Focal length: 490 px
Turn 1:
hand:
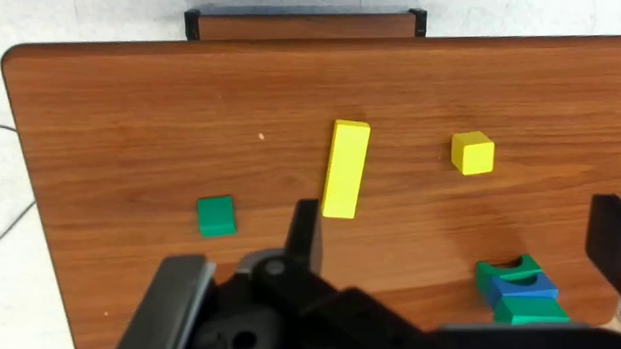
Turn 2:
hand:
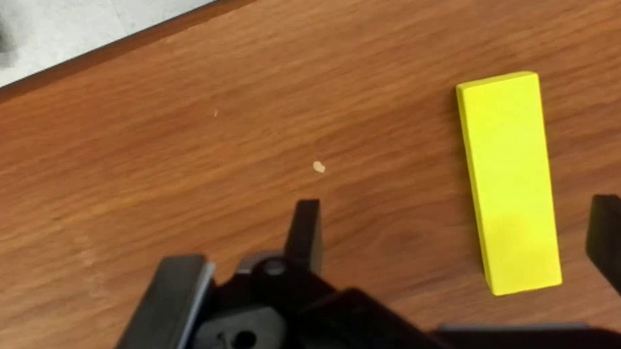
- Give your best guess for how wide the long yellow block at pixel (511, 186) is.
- 3.2 cm
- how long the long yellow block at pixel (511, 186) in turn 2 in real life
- 9.3 cm
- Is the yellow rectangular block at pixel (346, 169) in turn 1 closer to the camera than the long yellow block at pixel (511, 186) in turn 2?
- No
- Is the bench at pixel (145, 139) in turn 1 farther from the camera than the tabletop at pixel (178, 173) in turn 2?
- Yes
